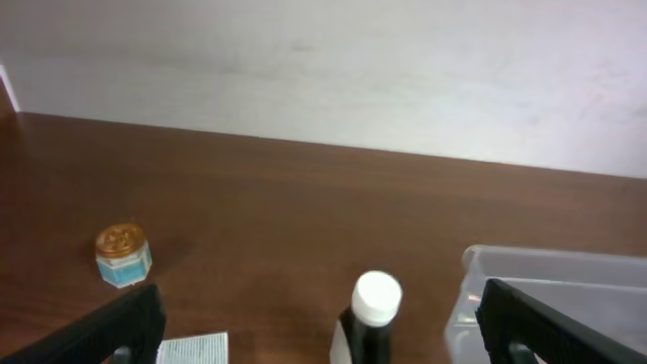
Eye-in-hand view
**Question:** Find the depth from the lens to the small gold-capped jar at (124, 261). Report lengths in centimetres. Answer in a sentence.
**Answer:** The small gold-capped jar at (124, 261) is at a depth of 29.7 cm.

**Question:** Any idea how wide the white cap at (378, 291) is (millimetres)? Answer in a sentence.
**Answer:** The span of the white cap at (378, 291) from edge to edge is 28 mm.

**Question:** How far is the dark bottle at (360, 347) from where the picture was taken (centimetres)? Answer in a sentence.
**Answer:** In this image, the depth of the dark bottle at (360, 347) is roughly 21.8 cm.

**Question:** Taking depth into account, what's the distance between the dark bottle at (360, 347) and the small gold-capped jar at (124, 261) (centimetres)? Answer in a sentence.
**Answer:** The actual distance between the dark bottle at (360, 347) and the small gold-capped jar at (124, 261) is close to 22.4 cm.

